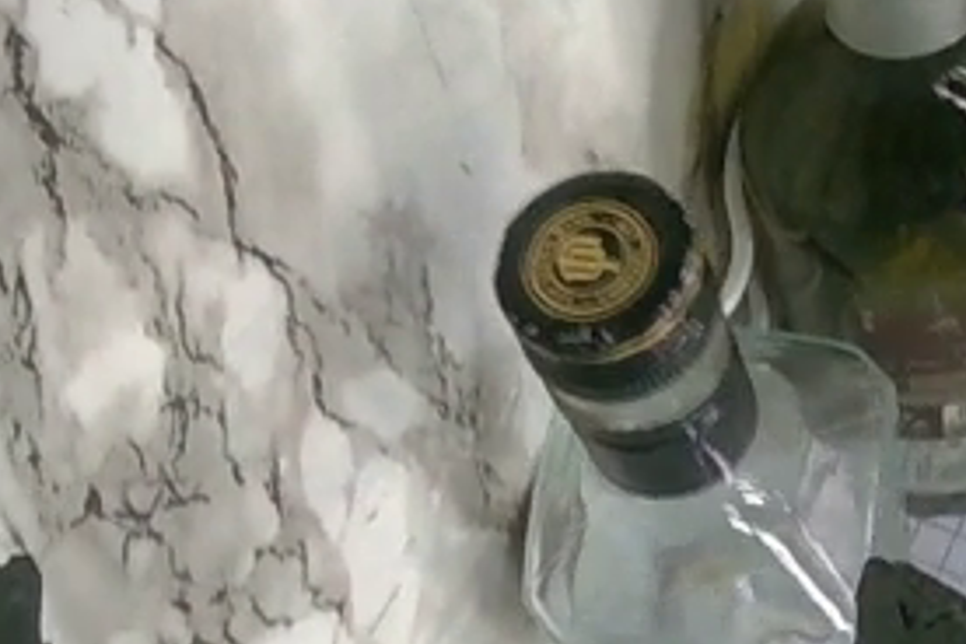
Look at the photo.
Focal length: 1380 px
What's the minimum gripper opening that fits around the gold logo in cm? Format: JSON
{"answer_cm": 1.7}

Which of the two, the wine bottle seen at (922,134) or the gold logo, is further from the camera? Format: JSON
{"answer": "wine bottle"}

